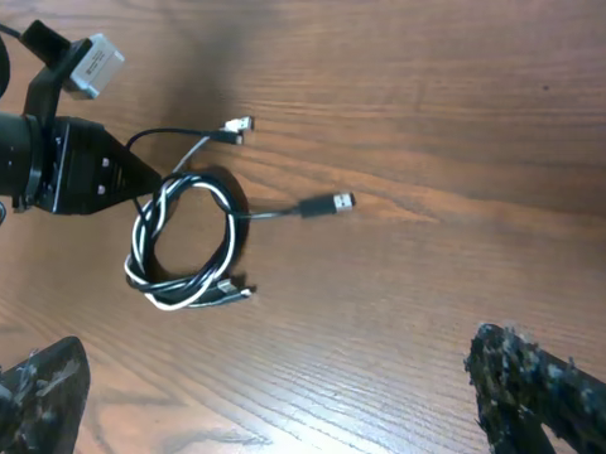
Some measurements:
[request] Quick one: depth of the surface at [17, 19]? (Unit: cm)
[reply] 59.1 cm
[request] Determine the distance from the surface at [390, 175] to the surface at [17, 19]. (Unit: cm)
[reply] 64.5 cm
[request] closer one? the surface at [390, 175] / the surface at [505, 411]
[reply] the surface at [505, 411]
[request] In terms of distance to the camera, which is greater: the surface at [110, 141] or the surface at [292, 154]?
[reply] the surface at [292, 154]
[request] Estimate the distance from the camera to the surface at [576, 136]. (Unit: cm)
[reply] 27.4 cm
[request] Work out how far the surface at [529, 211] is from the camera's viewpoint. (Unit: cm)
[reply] 27.3 cm
